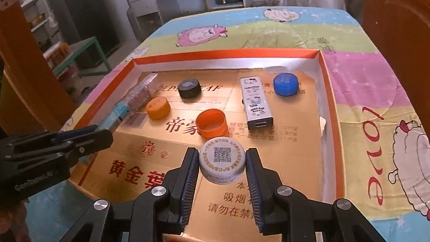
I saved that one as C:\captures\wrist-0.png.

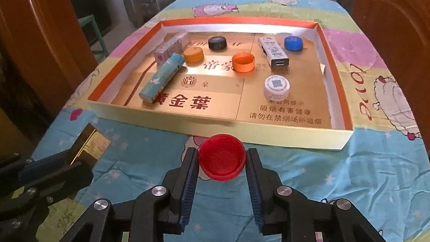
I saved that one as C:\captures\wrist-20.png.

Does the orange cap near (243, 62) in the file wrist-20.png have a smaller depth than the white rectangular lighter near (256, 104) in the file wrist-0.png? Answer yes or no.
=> No
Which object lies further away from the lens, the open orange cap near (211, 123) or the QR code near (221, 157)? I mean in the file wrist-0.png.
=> The open orange cap
